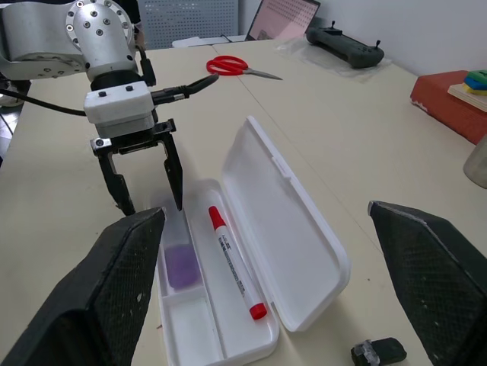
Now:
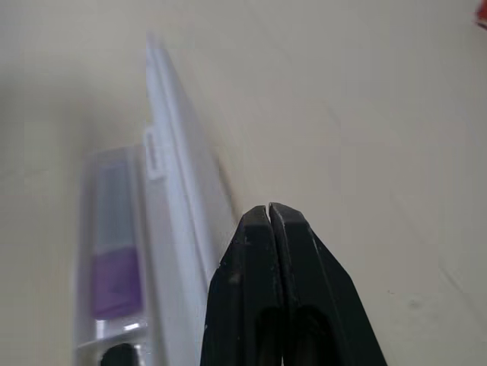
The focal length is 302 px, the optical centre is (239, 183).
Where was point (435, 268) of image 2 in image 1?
[379, 249]
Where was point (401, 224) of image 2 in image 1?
[356, 224]
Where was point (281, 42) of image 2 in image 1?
[268, 108]
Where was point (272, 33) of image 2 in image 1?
[261, 102]
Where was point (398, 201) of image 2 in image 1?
[354, 211]
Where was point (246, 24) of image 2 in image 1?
[241, 94]
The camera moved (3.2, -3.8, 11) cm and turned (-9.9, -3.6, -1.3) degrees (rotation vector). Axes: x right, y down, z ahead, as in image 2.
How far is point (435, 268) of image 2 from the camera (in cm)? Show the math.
Same point in image 1: (379, 249)
Lens distortion: small
Without the rotation = (379, 249) rotated by (9.9, 3.6, 1.3) degrees = (398, 200)
Shift in y = 200 - 268 = -68 px
Pixels from centre = 200 - 183 = 17 px
Depth = (focal length · move down - pixels from centre · move ahead) / shift = (302 · (-3.8) - 17 · 11) / (-68) = (-1147.6 - 187) / (-68) = -1334.6 / (-68) = 19.6 cm
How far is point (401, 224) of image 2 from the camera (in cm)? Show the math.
Same point in image 1: (356, 224)
Lens distortion: small
Without the rotation = (356, 224) rotated by (9.9, 3.6, 1.3) degrees = (377, 175)
Shift in y = 175 - 224 = -49 px
Pixels from centre = 175 - 183 = -8 px
Depth = (focal length · move down - pixels from centre · move ahead) / shift = (302 · (-3.8) - (-8) · 11) / (-49) = (-1147.6 - (-88)) / (-49) = -1059.6 / (-49) = 21.6 cm
